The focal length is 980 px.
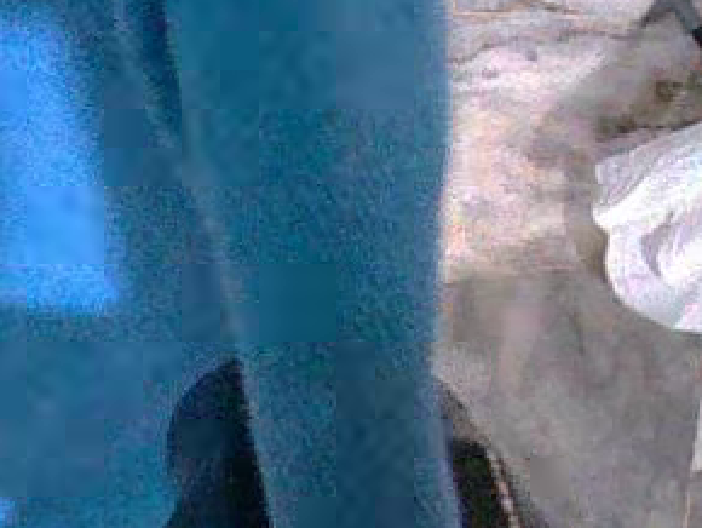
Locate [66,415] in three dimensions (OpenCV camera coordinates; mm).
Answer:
(-34, 18, 112)

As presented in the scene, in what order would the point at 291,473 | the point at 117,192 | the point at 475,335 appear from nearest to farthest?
the point at 291,473, the point at 117,192, the point at 475,335

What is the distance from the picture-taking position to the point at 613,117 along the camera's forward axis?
3.737 feet

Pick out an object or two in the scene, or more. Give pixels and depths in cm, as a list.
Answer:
- blue cloth (308,333): 5.9 cm

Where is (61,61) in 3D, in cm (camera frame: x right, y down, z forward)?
(-3.0, -2.0, 10.0)

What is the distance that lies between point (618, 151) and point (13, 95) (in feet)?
3.535

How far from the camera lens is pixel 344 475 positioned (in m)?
0.058

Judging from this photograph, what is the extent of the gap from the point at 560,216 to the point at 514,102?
0.131 meters

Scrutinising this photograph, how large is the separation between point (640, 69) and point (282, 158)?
1190mm

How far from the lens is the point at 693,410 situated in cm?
105.4

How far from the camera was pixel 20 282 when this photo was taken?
11.1 centimetres

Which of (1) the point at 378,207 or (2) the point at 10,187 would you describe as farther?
(2) the point at 10,187

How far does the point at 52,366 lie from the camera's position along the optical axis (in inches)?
4.41

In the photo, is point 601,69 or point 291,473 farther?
point 601,69

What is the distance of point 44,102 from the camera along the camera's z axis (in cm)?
10.3

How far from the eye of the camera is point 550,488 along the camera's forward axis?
37.15 inches

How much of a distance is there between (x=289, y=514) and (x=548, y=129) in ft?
3.484

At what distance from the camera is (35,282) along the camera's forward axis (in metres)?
0.111
